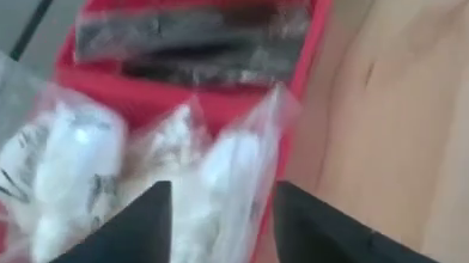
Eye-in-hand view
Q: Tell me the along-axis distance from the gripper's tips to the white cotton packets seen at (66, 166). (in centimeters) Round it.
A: 6 cm.
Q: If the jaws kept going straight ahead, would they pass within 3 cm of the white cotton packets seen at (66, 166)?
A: No.
